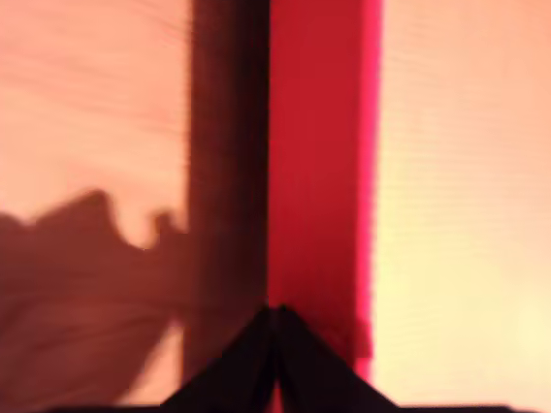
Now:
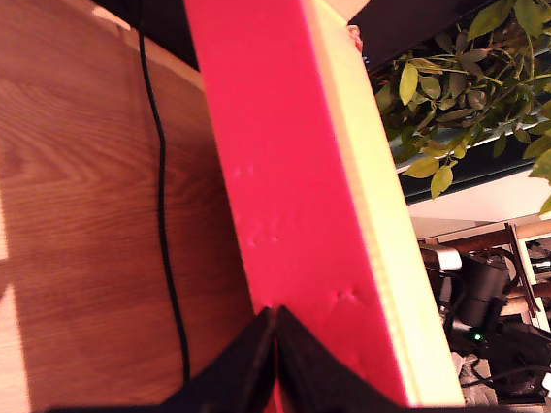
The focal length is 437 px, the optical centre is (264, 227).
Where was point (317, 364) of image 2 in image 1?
on the gripper
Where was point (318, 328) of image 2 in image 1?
moved
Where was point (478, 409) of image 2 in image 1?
on the gripper
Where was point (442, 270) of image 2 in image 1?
out of view
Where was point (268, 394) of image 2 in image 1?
on the gripper
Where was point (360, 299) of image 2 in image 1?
moved
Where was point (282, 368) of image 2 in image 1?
on the gripper
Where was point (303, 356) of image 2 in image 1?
on the gripper
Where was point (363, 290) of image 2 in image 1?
moved
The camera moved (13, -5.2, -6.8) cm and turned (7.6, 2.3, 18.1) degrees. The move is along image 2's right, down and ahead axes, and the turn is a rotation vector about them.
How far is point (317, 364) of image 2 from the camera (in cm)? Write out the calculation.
Match in image 1: it moves with the camera, so can't triangulate
Depth: about 9.4 cm
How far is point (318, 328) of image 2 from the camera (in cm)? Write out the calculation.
Match in image 1: it moved, so can't triangulate
Depth: about 12.6 cm
